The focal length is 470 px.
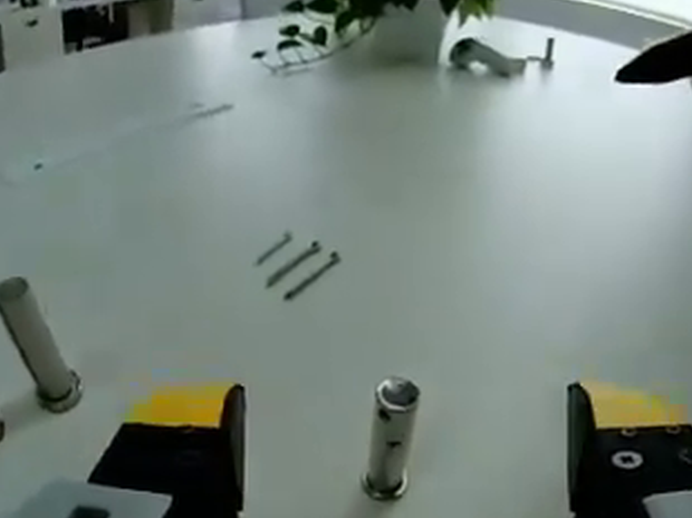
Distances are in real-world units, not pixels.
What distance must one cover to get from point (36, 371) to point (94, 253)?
0.133m

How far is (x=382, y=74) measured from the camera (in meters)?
0.722

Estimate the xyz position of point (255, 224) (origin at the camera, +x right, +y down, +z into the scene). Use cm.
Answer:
(-6.5, -2.4, 33.9)

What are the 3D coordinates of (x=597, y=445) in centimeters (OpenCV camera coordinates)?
(4.6, 3.8, 7.6)

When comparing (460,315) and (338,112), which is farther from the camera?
(338,112)

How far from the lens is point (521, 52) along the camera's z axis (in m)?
0.994

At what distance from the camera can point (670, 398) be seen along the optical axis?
0.204m

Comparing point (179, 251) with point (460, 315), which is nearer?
point (460, 315)

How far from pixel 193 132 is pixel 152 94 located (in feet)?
0.576

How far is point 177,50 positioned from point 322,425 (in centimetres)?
87.9

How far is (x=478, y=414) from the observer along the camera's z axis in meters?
0.211

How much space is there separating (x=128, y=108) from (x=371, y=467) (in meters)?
0.546

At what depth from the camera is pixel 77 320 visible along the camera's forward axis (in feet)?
0.800

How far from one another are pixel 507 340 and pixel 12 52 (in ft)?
9.394

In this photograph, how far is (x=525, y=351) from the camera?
24.2cm

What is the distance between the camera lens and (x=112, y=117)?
0.515 metres

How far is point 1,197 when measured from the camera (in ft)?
1.131

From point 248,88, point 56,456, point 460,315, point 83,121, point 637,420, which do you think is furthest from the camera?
point 248,88

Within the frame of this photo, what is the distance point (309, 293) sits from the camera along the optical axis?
0.921 feet

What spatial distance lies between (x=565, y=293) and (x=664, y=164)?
33.8 cm

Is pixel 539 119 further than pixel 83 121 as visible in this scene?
Yes

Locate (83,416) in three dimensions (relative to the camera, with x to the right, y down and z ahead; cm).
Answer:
(-12.6, 7.9, 19.4)

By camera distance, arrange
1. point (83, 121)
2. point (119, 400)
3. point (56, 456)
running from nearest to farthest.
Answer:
point (56, 456)
point (119, 400)
point (83, 121)
